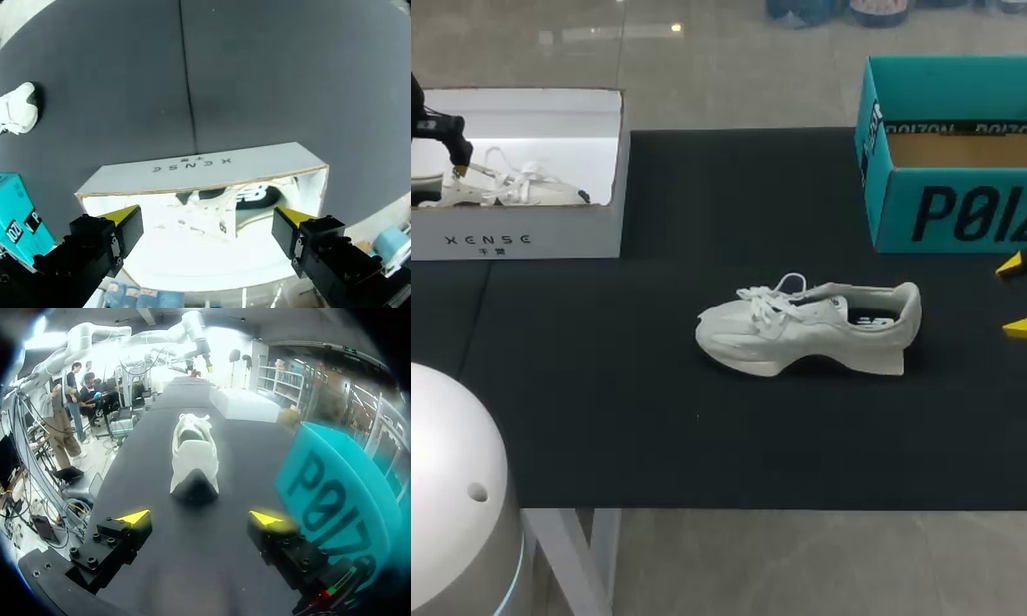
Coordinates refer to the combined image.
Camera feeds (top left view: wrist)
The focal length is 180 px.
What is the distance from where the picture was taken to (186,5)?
0.713ft

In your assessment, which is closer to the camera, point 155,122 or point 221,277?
point 155,122

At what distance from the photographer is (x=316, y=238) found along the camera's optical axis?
6.2 cm

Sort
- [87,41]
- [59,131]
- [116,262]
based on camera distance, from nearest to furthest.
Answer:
[116,262] < [87,41] < [59,131]

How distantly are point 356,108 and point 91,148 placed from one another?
0.541 metres

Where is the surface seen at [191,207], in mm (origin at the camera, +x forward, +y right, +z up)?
(243, -19, -73)

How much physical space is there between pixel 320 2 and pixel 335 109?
0.214 meters

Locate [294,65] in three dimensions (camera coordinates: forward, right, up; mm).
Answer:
(252, 148, 145)

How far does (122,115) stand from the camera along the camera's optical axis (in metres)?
0.284

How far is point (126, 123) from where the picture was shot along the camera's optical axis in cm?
28.9

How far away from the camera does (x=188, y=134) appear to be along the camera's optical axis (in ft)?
0.974

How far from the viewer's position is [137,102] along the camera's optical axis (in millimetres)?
277

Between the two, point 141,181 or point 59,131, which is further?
point 59,131

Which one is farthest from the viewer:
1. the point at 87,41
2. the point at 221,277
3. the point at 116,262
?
the point at 221,277

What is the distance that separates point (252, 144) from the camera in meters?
0.302

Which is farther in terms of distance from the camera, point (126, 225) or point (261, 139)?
point (261, 139)

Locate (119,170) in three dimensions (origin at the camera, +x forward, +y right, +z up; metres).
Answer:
(0.293, -0.149, -0.030)

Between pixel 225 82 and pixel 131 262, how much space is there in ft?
1.365

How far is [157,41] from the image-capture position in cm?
24.0

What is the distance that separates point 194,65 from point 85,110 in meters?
0.217

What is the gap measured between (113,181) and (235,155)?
0.198 m

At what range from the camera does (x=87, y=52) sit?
239mm

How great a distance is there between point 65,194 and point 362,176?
753 mm
